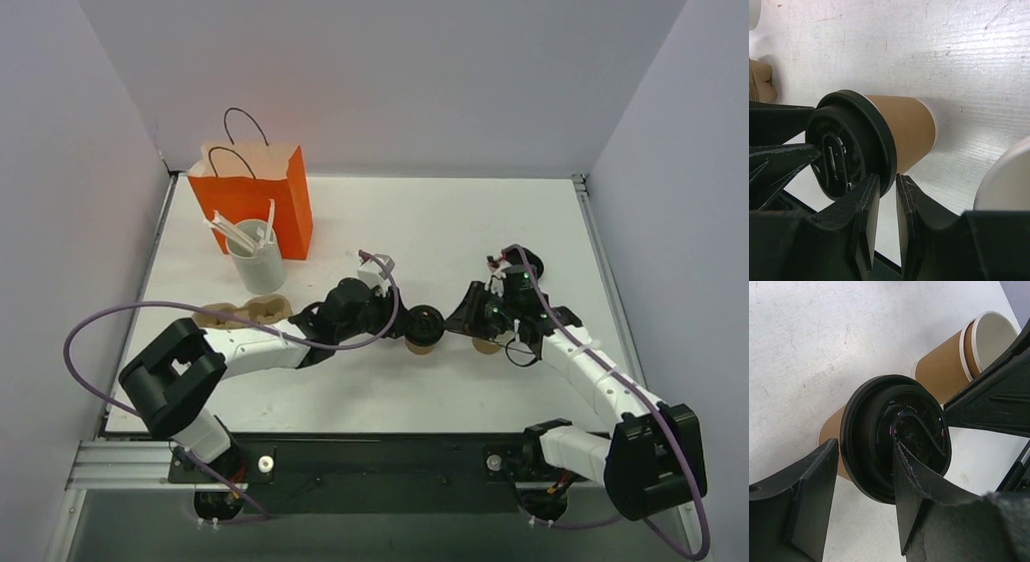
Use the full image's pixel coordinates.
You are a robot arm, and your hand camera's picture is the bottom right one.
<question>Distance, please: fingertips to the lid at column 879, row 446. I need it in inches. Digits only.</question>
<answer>0.4</answer>
